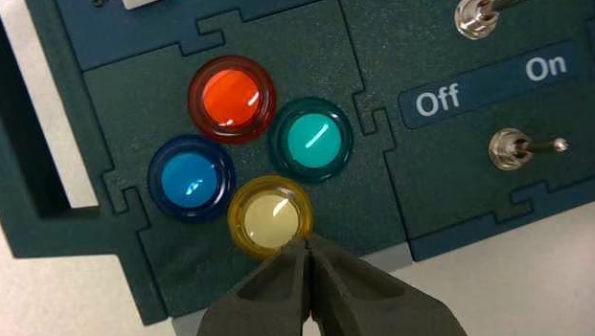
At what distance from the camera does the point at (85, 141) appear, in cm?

Around 15.1 cm.

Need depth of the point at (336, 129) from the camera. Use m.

Around 0.154 m.

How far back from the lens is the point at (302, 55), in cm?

Around 15.9 cm.

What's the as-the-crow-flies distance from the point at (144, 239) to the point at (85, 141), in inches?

Around 1.7 in.

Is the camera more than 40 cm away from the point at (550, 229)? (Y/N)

N.

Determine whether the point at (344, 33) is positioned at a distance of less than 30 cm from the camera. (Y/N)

Y.

